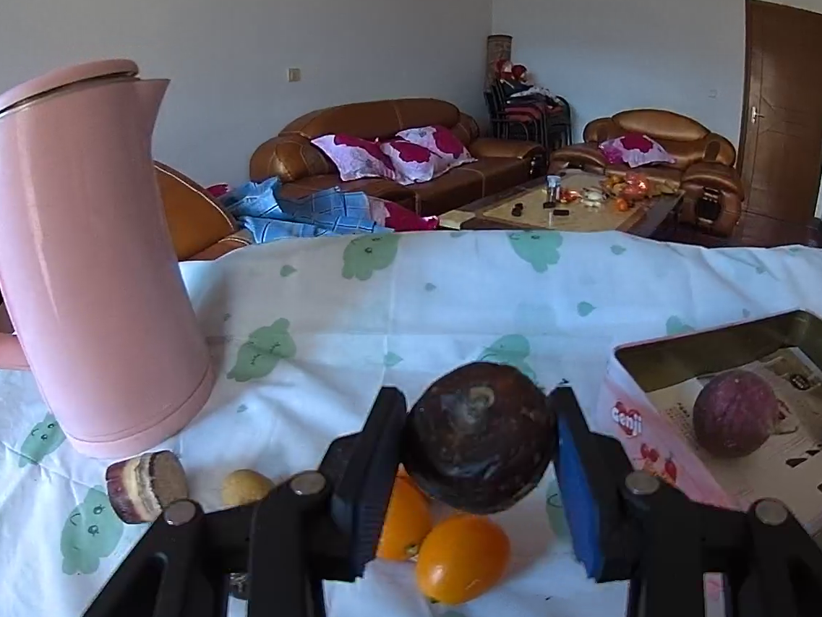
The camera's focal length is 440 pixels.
<question>From the camera's view, which side of the dark brown round fruit @ (x=481, y=437) faces away from the small yellowish fruit @ (x=244, y=486), left or right, so a sideways reach there won't hit the small yellowish fruit @ (x=244, y=486)?</question>
<answer>right</answer>
<question>Sweeping the gripper from the image's right edge toward its left edge, which object does it meet first, the dark brown round fruit @ (x=481, y=437) or the small yellowish fruit @ (x=244, y=486)?</question>
<answer>the dark brown round fruit</answer>
